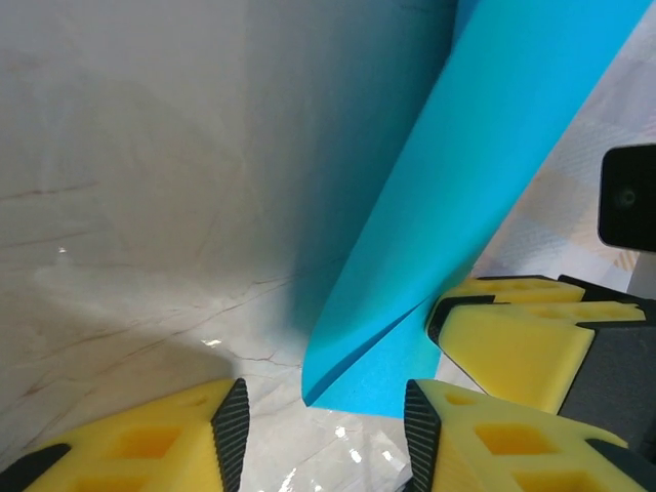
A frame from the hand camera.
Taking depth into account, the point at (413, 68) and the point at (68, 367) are 3.1 inches apart.
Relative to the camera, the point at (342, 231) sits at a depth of 3.6 inches.
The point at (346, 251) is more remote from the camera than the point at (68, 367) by 1.4 inches.
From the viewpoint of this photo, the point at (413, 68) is 3.1 inches away.
